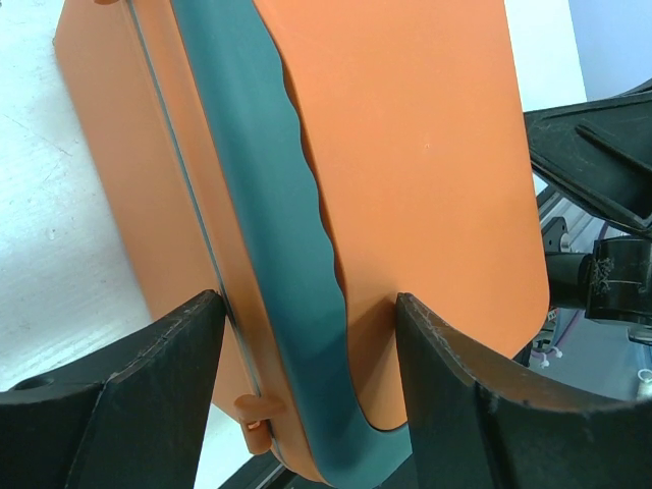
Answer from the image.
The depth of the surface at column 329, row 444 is 13.3 cm.
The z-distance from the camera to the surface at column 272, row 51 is 11.8 cm.
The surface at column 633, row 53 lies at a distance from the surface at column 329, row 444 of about 68.2 cm.
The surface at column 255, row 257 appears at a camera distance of 12.0 cm.
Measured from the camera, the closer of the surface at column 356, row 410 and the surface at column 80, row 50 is the surface at column 356, row 410.
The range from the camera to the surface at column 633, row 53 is 58.3 cm.
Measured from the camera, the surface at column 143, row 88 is 13.7 cm away.
